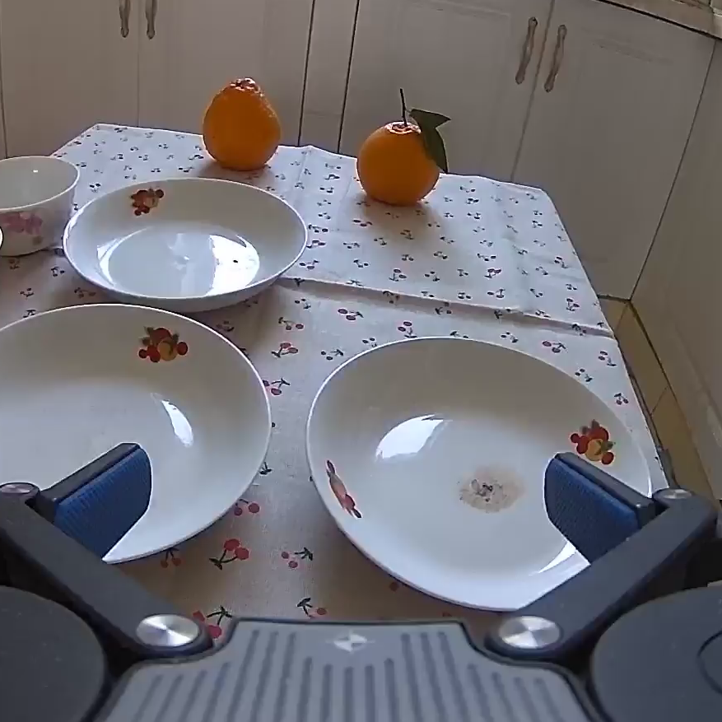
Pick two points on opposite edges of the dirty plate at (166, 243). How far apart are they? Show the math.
True span ~ 17.8 cm
Edges: (63, 244), (304, 244)
Span in the image = 304 - 63 = 241 px
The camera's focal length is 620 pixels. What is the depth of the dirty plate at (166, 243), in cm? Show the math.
Depth = focal length * true span / span in the image = 620 * 17.8 / 241 = 45.8 cm
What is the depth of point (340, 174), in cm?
65.2
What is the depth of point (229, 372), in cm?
32.8
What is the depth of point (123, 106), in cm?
125.3
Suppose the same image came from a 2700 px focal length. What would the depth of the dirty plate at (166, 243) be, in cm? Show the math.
Depth = focal length * true span / span in the image = 2700 * 17.8 / 241 = 199.4 cm
